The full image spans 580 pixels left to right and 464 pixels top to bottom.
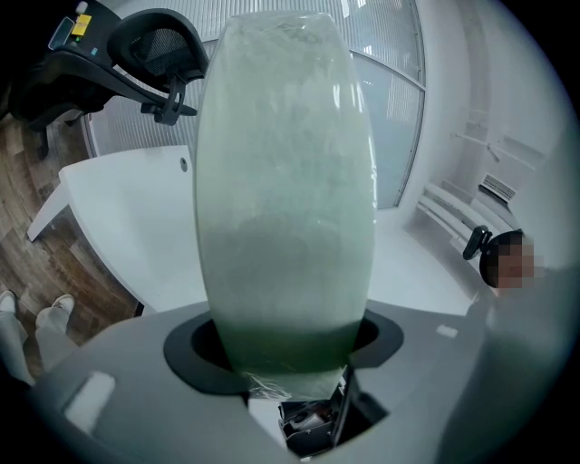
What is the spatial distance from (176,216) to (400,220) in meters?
1.90

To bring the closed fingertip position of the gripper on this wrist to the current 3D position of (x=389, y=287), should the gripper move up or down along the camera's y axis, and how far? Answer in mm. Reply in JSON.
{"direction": "down", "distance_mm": 373}

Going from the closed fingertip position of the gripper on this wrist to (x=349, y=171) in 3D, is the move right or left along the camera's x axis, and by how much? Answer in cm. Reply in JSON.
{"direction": "right", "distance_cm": 1.8}

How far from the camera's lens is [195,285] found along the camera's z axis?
19.05 inches

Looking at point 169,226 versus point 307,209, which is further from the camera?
point 169,226

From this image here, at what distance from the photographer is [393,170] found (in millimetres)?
904

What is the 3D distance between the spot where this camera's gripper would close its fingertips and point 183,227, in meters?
0.58

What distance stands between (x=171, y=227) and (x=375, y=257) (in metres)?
1.36

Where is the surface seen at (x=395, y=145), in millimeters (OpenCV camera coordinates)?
(809, -637, 767)

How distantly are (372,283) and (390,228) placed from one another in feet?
2.61

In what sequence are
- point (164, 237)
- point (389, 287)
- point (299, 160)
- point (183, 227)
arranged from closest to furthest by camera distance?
point (299, 160) < point (164, 237) < point (183, 227) < point (389, 287)

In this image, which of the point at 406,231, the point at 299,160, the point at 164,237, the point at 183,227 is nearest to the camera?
the point at 299,160

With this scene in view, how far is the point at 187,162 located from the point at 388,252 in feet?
5.29

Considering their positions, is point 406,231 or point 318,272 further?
point 406,231

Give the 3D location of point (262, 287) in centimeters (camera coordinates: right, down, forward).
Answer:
(-1.1, 2.5, 5.7)

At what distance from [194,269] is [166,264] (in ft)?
0.58

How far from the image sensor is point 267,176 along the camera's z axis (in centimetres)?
5.2

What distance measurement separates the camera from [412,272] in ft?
3.00

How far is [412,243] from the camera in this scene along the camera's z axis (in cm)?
117.3

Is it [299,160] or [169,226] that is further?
[169,226]

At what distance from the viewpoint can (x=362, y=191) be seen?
0.05m

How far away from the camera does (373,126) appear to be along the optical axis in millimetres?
663

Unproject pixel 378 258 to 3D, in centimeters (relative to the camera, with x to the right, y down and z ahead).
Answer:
(78.1, 24.3, 103.8)

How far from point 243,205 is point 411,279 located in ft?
4.55

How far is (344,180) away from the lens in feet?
0.17

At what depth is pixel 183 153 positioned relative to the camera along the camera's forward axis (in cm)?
49.8

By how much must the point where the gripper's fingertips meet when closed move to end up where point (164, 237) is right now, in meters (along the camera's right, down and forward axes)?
(-0.407, -0.029, 0.247)
